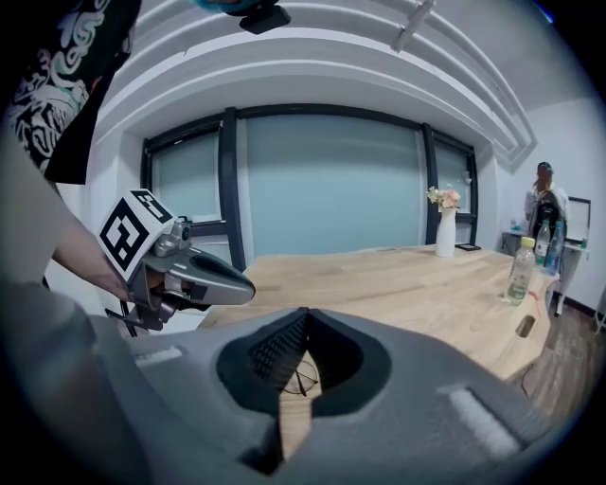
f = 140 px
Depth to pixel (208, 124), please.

~79.8 cm.

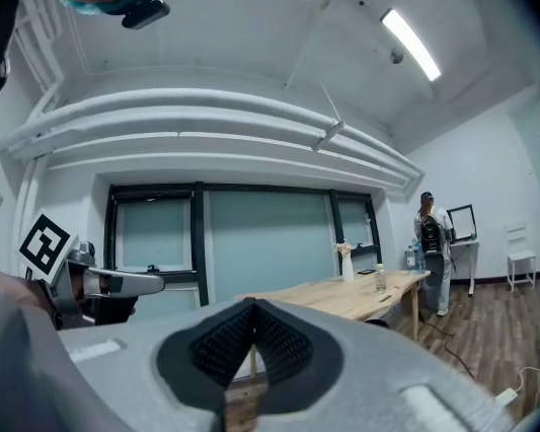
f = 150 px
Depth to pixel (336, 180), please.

~185.2 cm.

